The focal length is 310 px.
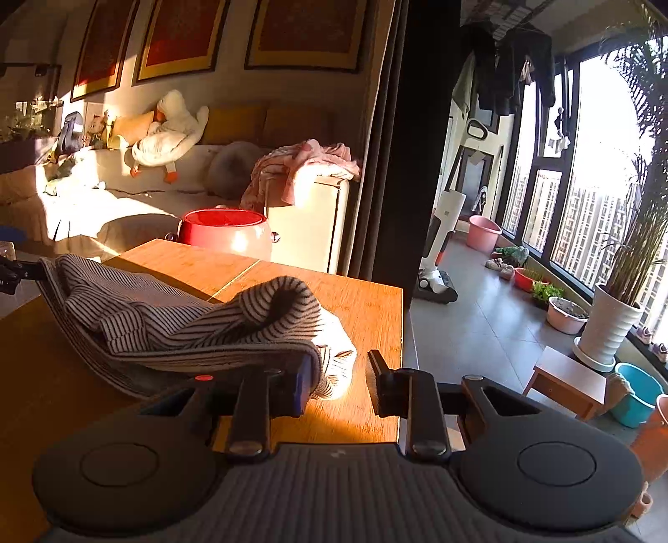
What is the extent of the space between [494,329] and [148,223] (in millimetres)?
1802

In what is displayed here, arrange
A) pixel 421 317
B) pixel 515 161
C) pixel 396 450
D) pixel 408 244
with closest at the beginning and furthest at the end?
pixel 396 450 → pixel 408 244 → pixel 421 317 → pixel 515 161

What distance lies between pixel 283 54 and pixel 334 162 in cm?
110.6

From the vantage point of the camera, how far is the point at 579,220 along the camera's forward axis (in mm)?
1997

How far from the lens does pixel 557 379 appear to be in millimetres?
840

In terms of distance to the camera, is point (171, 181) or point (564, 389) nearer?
point (564, 389)

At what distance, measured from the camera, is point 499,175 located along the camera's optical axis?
3.482m

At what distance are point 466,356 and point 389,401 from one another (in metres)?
1.410

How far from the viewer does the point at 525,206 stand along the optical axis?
295.7 cm

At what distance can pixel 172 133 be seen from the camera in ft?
4.973

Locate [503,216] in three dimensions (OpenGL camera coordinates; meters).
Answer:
(2.130, 0.862, -3.539)

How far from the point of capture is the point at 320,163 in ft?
2.986

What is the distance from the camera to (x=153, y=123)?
64.45 inches

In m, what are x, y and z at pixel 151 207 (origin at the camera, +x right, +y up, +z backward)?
(-0.809, 0.331, -1.159)

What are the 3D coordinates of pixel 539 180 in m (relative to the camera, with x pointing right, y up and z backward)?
(2.142, 1.096, -2.684)

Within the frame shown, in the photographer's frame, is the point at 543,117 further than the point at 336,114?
Yes

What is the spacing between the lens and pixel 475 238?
129.35 inches

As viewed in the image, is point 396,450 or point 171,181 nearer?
point 396,450

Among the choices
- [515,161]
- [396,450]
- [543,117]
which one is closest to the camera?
[396,450]

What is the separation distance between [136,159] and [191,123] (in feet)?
1.349

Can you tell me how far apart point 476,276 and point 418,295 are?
2.929 ft

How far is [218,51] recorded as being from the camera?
1471mm

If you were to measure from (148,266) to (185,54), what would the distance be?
76.15 inches
